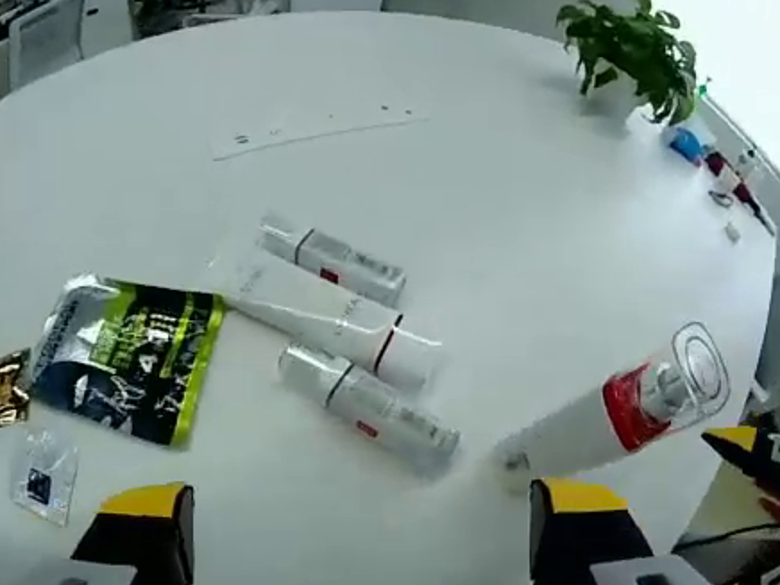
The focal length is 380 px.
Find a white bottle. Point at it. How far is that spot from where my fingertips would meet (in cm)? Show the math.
Where the fingertips would meet: pixel (355, 458), depth ≈ 12.4 cm
White bottle: pixel (330, 380), depth ≈ 23.0 cm
Ahead = object depth - fingertip depth = 23.0 - 12.4 = 10.6 cm
Right of the fingertips ≈ -1.8 cm
Down from the fingertips ≈ -0.9 cm
Total distance = sqrt(ahead^2 + right^2 + down^2) = sqrt(10.6^2 + (-1.8)^2 + (-0.9)^2) = 10.8 cm
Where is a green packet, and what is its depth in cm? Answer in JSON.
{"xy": [124, 353], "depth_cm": 23.8}
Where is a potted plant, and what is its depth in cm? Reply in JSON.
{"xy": [632, 52], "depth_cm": 48.4}
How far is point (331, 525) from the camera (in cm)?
20.8
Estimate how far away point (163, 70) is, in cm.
49.1
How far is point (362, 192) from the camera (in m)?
0.365
